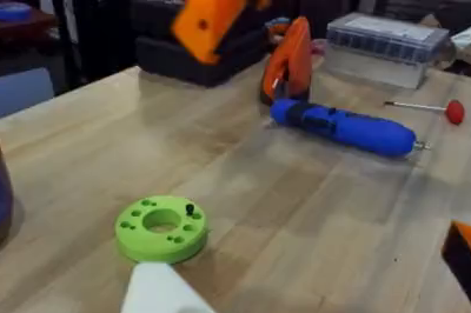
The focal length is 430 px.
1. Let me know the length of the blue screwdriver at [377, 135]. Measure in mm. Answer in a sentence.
The longest measurement of the blue screwdriver at [377, 135] is around 206 mm.
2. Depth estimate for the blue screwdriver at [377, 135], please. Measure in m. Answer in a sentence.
Relative to the camera, the blue screwdriver at [377, 135] sits at a depth of 0.562 m.
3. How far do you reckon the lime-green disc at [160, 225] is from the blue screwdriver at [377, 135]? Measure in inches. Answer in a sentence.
As the crow flies, the lime-green disc at [160, 225] to the blue screwdriver at [377, 135] is 12.1 in.
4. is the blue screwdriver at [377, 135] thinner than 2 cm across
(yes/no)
No.
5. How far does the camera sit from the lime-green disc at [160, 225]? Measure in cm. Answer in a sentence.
From where the picture was taken, the lime-green disc at [160, 225] is about 44.2 cm away.
